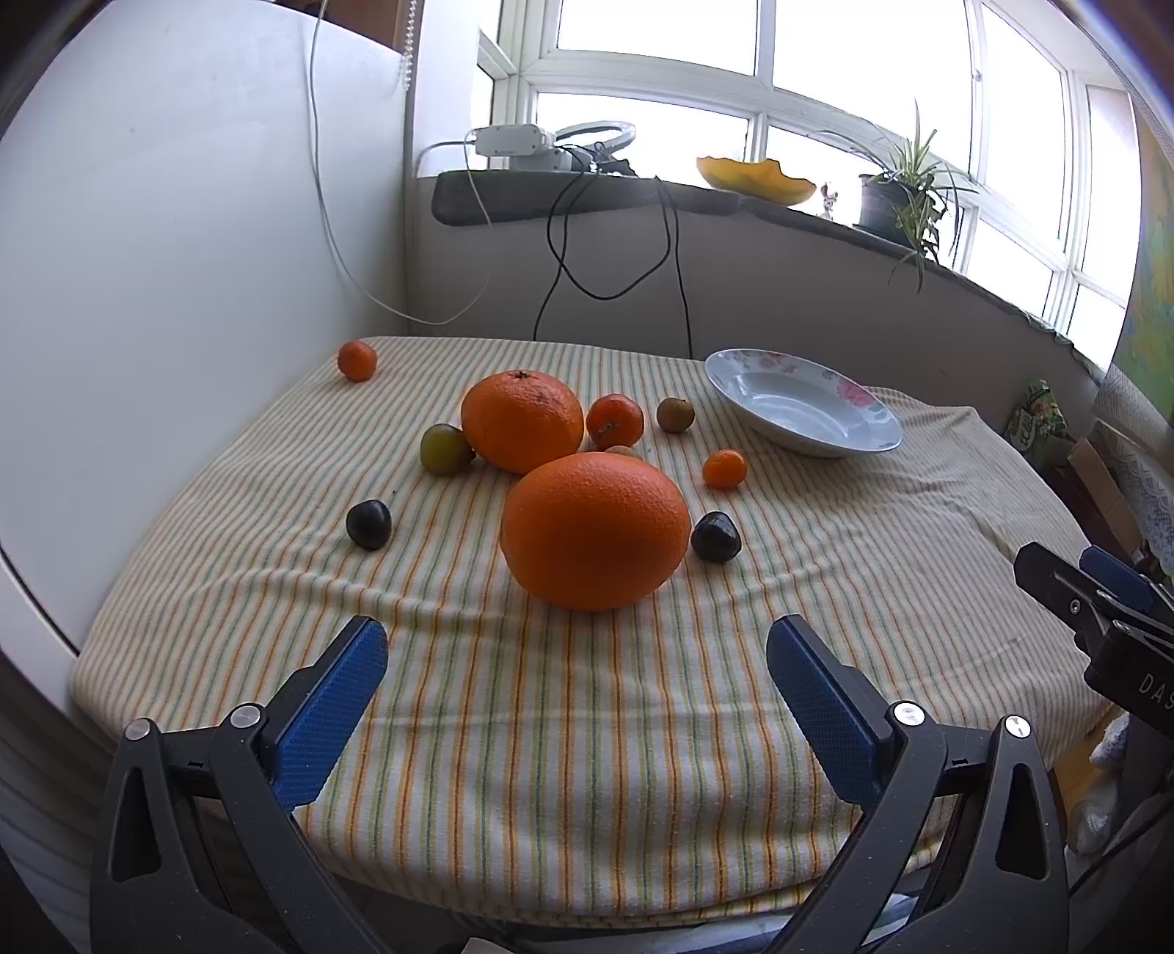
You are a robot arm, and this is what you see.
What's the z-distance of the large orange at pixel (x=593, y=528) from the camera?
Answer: 15.7 cm
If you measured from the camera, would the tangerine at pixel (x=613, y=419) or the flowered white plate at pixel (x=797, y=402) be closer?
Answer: the tangerine
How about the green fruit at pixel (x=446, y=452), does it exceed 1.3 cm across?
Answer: yes
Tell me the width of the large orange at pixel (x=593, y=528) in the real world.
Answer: 7.3 cm
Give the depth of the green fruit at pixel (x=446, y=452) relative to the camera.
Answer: 25.4 cm
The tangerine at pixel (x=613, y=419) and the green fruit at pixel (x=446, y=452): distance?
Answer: 10.4 cm
